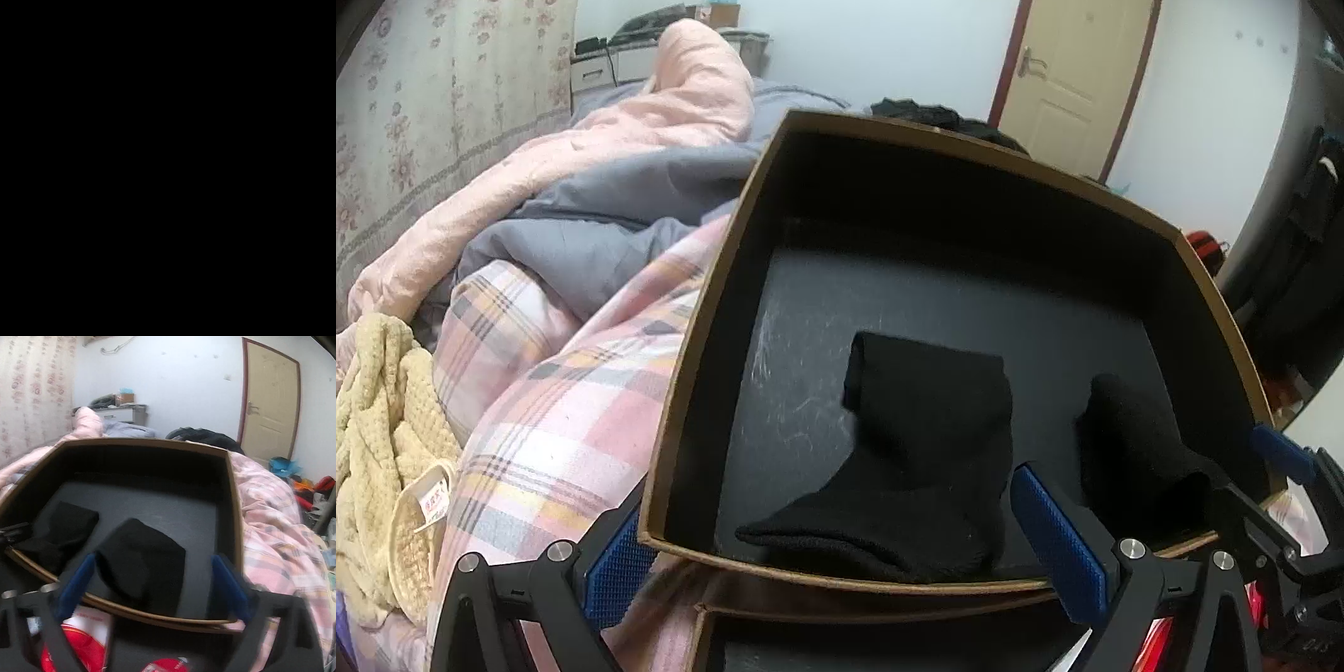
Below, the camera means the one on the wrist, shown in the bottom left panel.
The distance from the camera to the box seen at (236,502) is 152 millimetres.
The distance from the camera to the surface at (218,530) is 210 millimetres.
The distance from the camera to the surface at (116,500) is 250 millimetres.
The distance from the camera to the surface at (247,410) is 1611 millimetres.
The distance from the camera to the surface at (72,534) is 183 millimetres.
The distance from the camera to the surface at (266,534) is 248 millimetres.
